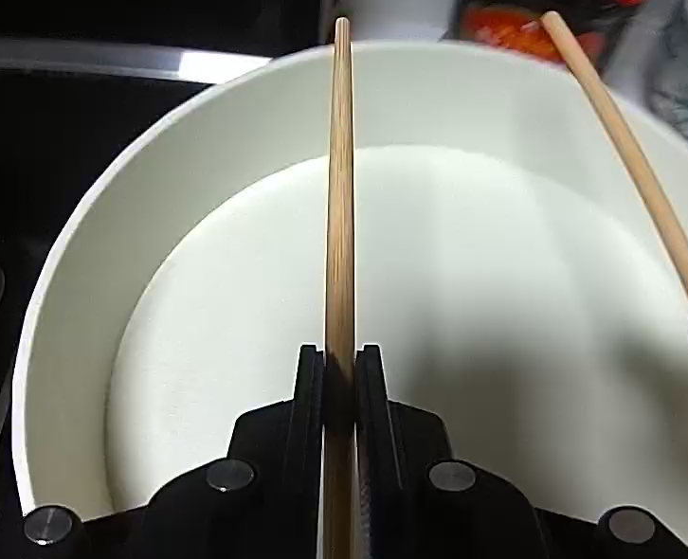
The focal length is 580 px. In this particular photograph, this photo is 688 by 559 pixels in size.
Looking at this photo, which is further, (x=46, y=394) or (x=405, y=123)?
(x=405, y=123)

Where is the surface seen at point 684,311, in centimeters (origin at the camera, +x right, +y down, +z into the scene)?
(16.6, 1.9, 25.0)

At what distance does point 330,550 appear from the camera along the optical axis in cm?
11.4

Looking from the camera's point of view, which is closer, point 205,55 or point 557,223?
point 557,223

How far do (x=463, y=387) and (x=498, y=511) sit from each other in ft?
0.499

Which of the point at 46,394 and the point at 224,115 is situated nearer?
the point at 46,394

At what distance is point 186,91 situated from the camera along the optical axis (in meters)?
0.323

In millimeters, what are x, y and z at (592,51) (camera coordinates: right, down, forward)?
(127, -112, 258)

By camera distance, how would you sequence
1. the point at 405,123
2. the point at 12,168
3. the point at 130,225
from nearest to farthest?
1. the point at 130,225
2. the point at 405,123
3. the point at 12,168

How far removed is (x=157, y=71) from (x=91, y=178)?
0.282ft

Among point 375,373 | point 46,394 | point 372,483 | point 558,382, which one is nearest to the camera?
point 372,483

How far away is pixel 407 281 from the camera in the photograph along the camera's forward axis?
0.245 metres

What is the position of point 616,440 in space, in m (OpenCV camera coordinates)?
(0.113, 0.069, 0.218)

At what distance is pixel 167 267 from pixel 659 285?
22.8 centimetres

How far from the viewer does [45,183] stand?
283 mm

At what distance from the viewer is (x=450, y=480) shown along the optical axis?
3.21 inches

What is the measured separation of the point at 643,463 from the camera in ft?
0.700

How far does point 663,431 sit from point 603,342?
50 millimetres

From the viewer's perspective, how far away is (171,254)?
24.0 cm

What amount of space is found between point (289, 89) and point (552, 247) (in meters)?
0.139

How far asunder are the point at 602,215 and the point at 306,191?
0.146m

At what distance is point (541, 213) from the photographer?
268mm

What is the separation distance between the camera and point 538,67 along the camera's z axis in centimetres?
23.9
